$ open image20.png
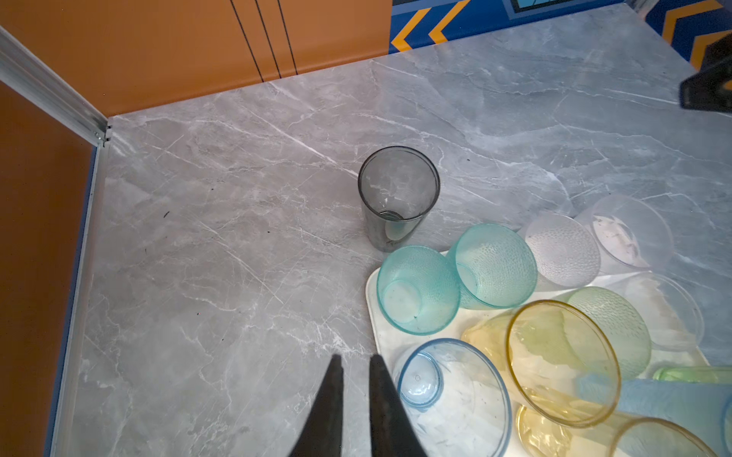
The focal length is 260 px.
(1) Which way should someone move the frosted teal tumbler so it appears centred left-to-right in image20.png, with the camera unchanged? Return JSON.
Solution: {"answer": "left"}
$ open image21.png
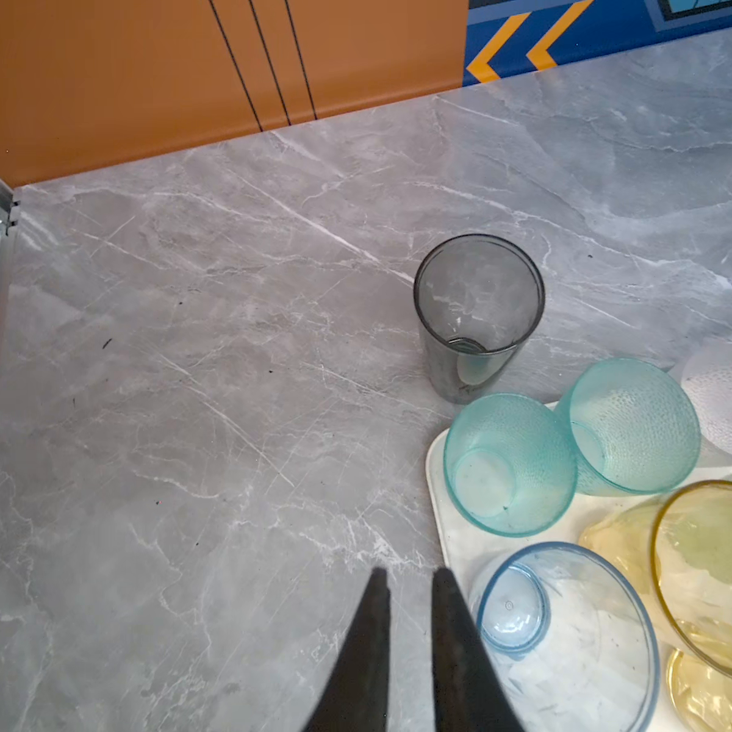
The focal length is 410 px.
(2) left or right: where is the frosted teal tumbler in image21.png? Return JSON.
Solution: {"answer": "right"}
